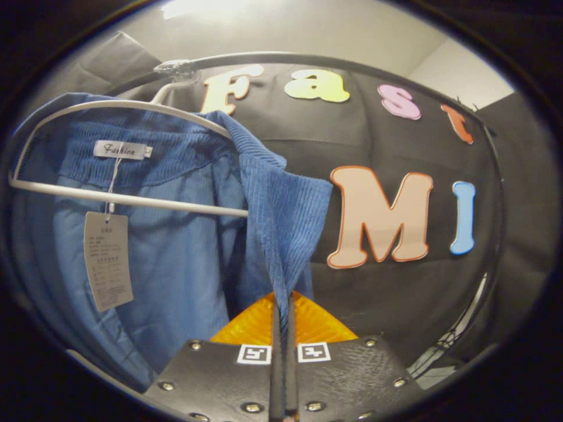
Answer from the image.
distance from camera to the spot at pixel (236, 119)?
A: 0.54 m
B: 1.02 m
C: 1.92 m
A: 0.54 m
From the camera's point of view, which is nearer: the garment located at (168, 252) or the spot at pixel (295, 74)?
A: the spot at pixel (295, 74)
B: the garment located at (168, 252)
B: the garment located at (168, 252)
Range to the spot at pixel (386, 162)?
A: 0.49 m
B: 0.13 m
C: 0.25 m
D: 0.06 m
A: 0.49 m
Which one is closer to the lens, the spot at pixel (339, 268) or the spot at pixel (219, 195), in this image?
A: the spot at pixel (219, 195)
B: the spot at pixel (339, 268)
A: the spot at pixel (219, 195)
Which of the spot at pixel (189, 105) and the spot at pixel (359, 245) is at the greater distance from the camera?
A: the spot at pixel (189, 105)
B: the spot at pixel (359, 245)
A: the spot at pixel (189, 105)
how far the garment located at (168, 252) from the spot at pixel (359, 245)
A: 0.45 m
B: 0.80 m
A: 0.45 m
